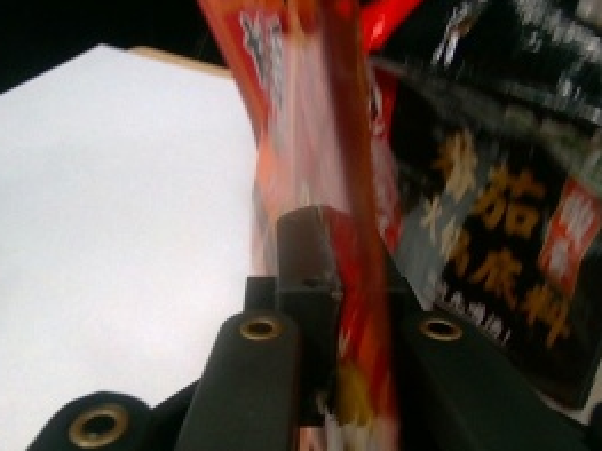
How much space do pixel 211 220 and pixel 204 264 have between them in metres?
0.050

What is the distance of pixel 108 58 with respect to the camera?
0.702 metres

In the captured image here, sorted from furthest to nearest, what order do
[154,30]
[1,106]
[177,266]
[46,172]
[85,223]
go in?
[154,30]
[1,106]
[46,172]
[85,223]
[177,266]

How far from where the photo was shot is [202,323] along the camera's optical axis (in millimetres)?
336

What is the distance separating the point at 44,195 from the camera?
1.529ft

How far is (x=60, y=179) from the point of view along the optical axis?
1.586 ft

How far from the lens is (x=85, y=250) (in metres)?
0.402

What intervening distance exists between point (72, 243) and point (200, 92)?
0.264m

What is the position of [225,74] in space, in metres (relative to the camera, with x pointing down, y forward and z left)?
(-0.192, 0.629, 0.097)

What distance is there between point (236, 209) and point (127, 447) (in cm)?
37.6

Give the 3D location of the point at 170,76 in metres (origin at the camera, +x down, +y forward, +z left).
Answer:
(-0.192, 0.633, 0.169)

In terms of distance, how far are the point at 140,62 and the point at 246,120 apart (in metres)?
0.244

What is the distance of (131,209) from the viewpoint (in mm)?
438

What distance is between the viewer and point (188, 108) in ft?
1.861

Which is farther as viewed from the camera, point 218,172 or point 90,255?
point 218,172

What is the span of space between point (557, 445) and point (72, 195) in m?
0.480

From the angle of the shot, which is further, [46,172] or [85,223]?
[46,172]

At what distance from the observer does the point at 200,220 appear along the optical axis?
0.417 m

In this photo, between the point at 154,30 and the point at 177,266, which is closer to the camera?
the point at 177,266

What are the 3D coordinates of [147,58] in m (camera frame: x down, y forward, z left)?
(-0.235, 0.688, 0.216)

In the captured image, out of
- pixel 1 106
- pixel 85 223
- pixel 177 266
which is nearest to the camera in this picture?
pixel 177 266

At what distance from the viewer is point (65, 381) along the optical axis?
0.311 m

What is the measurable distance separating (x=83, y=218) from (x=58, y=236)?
2.7 cm
